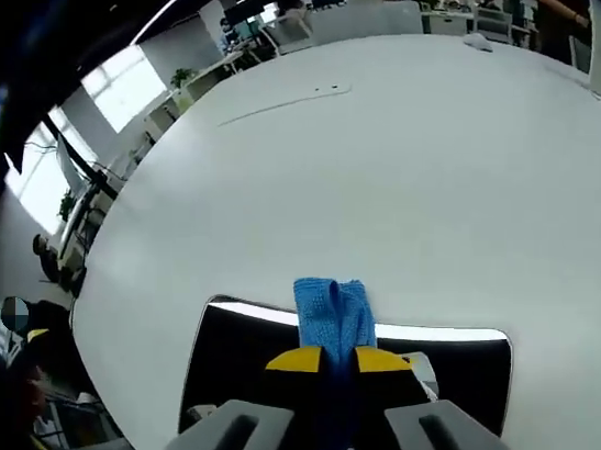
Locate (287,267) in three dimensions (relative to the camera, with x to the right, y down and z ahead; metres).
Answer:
(-0.010, 0.032, 0.173)

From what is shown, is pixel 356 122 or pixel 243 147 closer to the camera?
pixel 356 122

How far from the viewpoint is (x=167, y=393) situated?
0.145 m

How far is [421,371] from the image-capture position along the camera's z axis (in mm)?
91

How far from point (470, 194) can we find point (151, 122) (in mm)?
5276

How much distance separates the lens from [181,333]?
0.176 metres

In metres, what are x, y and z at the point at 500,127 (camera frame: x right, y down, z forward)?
(0.223, -0.121, 0.174)

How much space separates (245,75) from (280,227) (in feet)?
2.863

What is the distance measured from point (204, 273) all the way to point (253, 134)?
8.99 inches

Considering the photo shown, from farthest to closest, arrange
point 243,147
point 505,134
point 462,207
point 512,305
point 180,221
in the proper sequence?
point 243,147, point 180,221, point 505,134, point 462,207, point 512,305

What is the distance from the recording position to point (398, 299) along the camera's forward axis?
12.8 centimetres

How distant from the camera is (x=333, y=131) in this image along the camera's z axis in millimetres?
259

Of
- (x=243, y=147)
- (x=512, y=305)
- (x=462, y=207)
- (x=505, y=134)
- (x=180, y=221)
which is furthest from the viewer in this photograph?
(x=243, y=147)

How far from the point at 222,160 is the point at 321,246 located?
22.9 cm

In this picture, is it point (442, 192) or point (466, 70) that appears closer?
point (442, 192)

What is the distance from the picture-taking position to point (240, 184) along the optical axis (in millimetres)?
262

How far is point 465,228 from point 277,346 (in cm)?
15.4

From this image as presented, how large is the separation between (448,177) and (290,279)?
155mm

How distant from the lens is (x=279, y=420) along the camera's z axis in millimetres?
47

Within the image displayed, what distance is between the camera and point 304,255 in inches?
6.81

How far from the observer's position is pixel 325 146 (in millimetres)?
244

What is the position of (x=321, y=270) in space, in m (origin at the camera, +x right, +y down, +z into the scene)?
(0.015, 0.032, 0.161)
